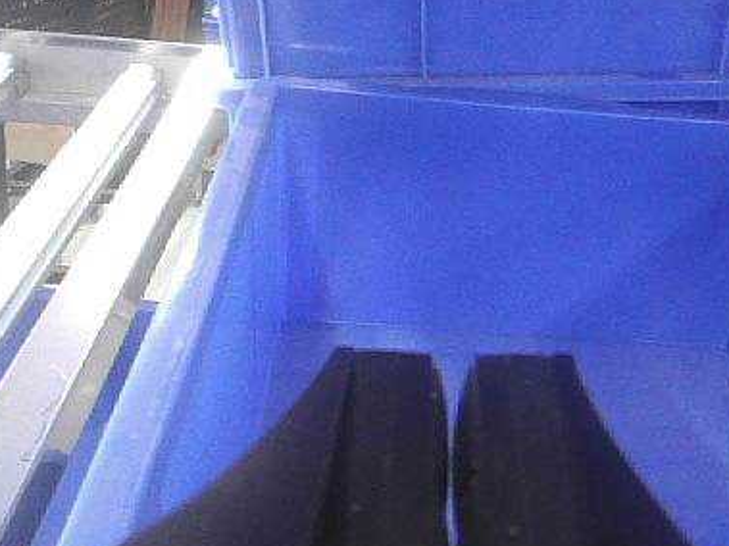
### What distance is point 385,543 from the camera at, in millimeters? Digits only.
85

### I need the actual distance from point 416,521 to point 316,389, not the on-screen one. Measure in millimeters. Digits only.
27

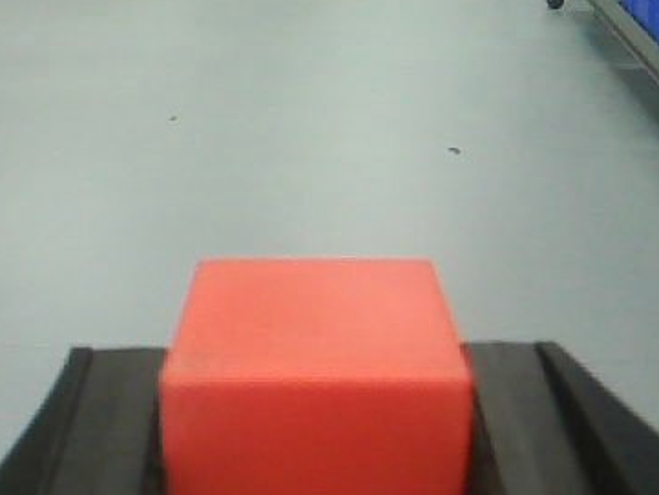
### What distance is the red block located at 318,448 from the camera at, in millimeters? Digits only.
98

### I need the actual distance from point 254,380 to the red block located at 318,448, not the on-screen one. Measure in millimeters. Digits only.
10

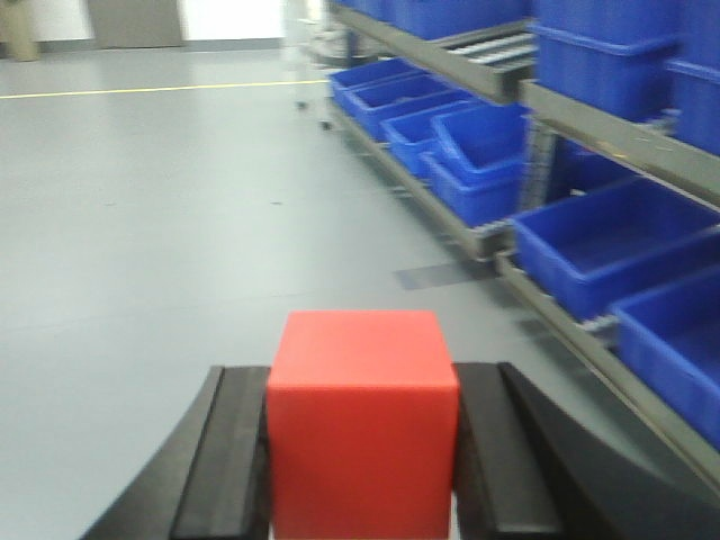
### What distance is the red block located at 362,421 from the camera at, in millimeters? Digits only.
97

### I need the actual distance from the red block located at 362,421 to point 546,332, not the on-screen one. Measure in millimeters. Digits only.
1703

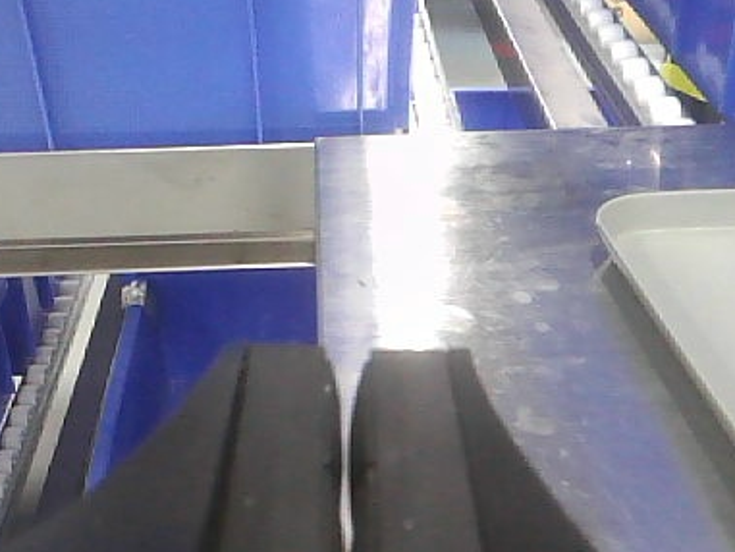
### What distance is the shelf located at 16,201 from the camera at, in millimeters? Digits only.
617

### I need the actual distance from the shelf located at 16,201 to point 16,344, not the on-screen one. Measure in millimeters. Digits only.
478

